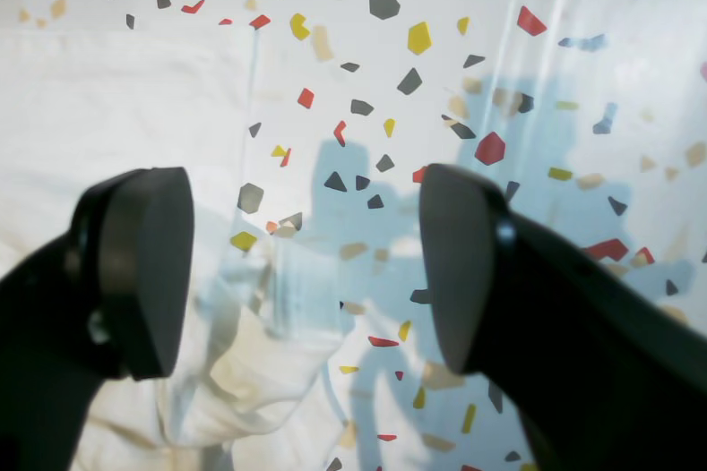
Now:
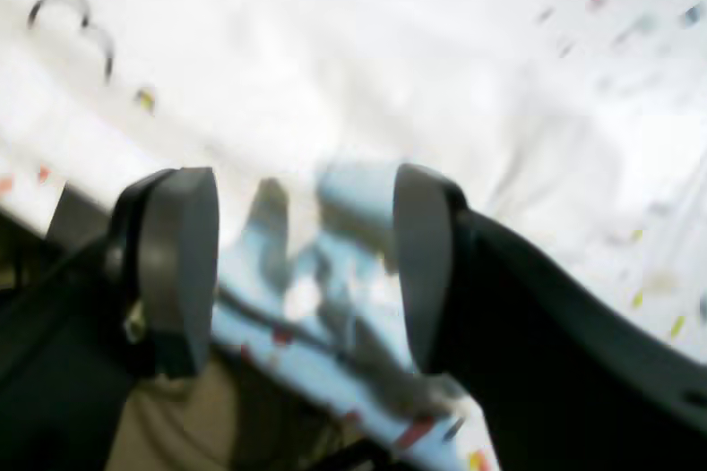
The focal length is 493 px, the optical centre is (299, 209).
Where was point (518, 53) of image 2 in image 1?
[228, 179]
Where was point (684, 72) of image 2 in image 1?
[411, 147]
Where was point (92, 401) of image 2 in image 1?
on the gripper
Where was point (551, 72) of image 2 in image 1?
[267, 188]
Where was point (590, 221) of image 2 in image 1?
[299, 361]
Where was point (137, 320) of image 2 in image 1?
on the gripper
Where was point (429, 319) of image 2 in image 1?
on the gripper
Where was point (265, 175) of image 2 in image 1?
out of view
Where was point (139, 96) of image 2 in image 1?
out of view
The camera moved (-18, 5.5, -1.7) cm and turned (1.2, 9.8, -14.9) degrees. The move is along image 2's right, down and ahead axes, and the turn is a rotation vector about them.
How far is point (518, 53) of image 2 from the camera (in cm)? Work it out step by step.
Same point in image 1: (228, 179)
Lens distortion: small
Corrected for the turn = (228, 179) rotated by (-1.2, -9.8, 14.9) degrees = (149, 159)
Disparity in x = 149 - 518 = -369 px
Pixels from centre = 149 - 299 = -150 px
Depth = (focal length * move right - pixels from centre * move ahead) / disparity = (493 * (-18) - (-150) * (-1.7)) / (-369) = (-8874 - 255) / (-369) = -9129 / (-369) = 24.7 cm
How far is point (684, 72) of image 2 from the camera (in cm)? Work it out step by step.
Same point in image 1: (411, 147)
Lens distortion: small
Corrected for the turn = (411, 147) rotated by (-1.2, -9.8, 14.9) degrees = (336, 178)
Disparity in x = 336 - 684 = -348 px
Pixels from centre = 336 - 299 = 37 px
Depth = (focal length * move right - pixels from centre * move ahead) / disparity = (493 * (-18) - 37 * (-1.7)) / (-348) = (-8874 - (-62.9)) / (-348) = -8811.1 / (-348) = 25.3 cm
